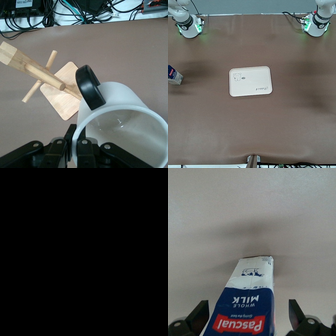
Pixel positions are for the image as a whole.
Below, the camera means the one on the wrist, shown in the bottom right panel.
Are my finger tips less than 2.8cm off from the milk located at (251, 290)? yes
